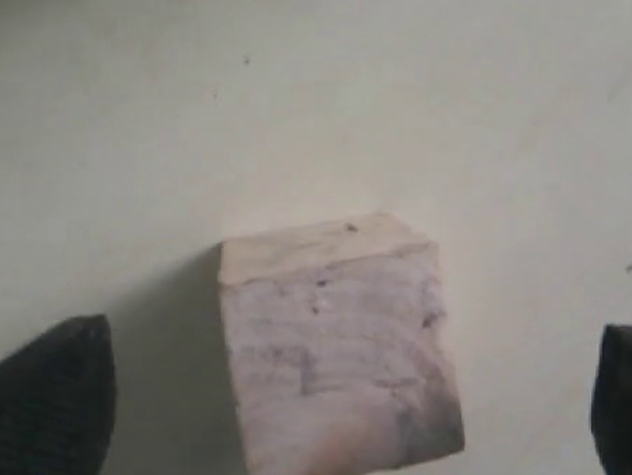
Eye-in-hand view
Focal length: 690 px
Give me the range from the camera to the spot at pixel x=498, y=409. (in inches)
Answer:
6.6 inches
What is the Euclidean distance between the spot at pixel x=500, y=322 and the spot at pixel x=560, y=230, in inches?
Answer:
1.0 inches
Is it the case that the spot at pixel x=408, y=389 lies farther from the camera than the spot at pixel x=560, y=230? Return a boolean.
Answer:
false
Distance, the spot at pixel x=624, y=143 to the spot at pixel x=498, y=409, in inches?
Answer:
2.7 inches
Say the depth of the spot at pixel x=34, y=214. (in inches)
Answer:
5.8 inches
